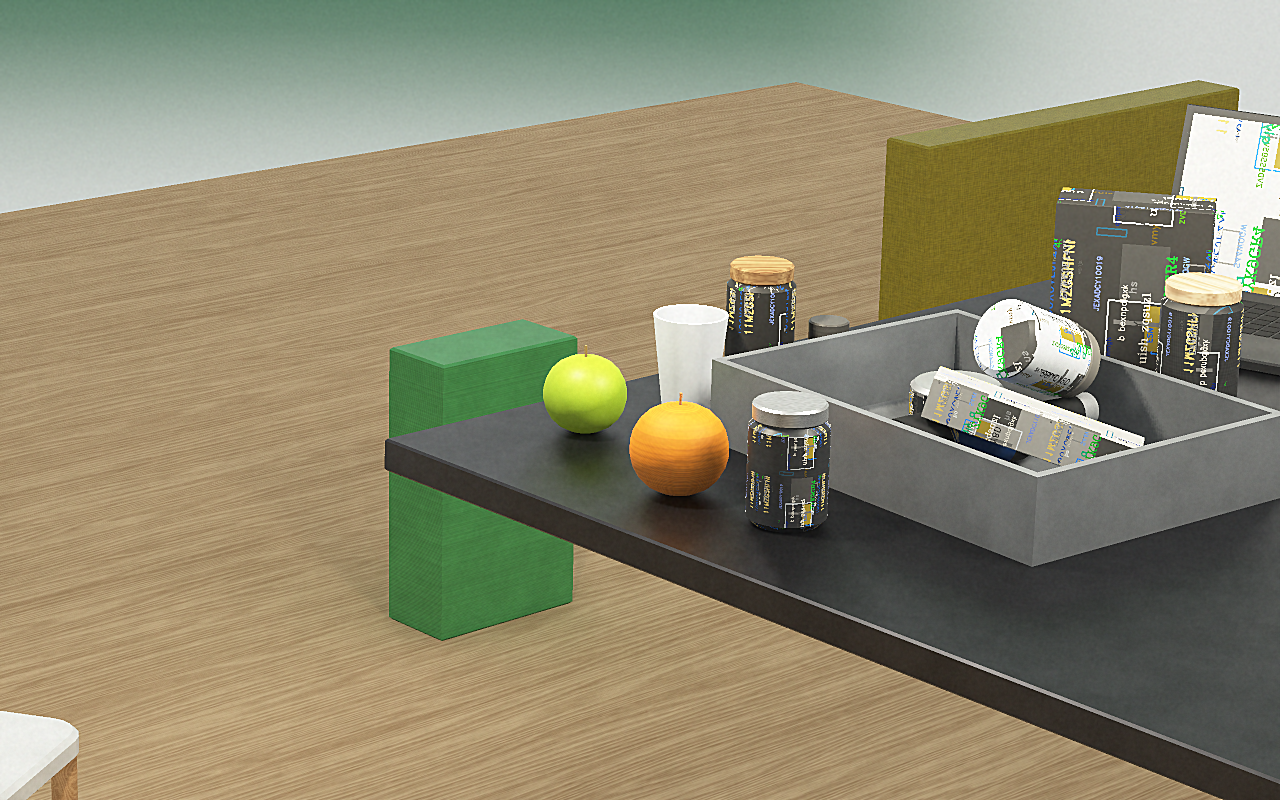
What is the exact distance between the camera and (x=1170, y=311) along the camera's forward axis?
281.9 cm

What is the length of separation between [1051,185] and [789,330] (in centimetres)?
289.9

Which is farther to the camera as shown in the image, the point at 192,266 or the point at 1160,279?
the point at 192,266

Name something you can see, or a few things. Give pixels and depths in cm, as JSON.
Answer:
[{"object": "jar", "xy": [1036, 349], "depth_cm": 273.9}]

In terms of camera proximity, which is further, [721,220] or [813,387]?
[721,220]

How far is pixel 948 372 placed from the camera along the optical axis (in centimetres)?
271.3

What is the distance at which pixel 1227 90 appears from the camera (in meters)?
6.040

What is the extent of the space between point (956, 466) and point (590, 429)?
38.4 centimetres

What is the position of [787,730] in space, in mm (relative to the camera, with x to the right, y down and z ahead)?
(213, 478, 4623)

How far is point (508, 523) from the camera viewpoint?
496.1cm

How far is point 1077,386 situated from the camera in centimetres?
280.6

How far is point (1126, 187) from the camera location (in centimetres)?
589.2

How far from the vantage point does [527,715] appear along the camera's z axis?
4.653m

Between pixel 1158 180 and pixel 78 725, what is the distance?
240.6cm

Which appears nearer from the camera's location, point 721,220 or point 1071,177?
point 1071,177

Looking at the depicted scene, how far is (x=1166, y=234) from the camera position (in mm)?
2890

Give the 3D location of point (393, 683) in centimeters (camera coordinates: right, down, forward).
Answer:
(-36.7, 42.2, 475.8)

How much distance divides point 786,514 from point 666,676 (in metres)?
2.240
